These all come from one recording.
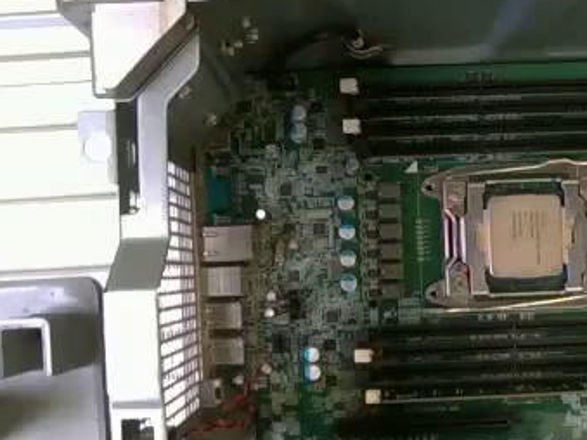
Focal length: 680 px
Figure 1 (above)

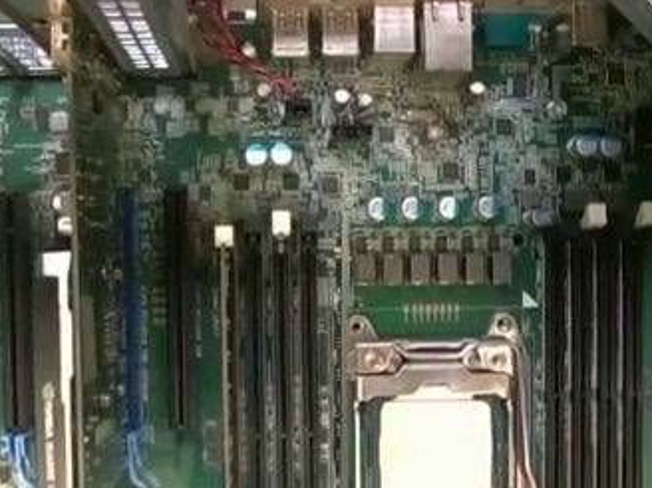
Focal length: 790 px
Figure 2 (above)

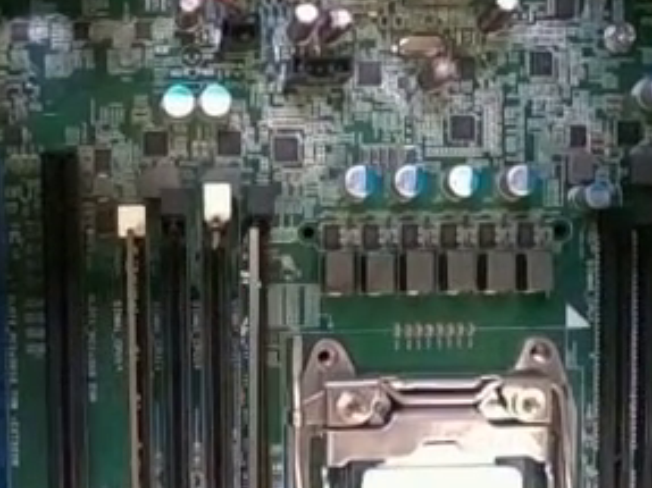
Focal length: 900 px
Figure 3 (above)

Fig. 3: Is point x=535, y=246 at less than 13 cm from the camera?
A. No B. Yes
A.
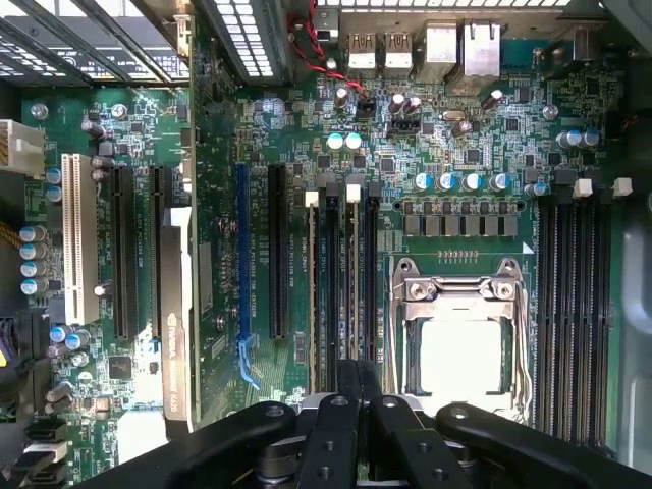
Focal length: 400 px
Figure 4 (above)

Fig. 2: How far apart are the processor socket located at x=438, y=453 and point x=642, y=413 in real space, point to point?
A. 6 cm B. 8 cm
B.
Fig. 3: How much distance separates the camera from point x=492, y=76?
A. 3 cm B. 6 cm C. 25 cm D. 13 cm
C.
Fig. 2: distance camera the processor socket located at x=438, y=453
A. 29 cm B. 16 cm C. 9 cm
A.
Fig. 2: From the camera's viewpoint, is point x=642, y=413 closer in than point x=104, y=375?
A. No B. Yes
A.
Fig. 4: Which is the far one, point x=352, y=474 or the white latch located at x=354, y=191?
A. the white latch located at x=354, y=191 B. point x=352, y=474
A.
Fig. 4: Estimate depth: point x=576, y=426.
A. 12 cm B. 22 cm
B.
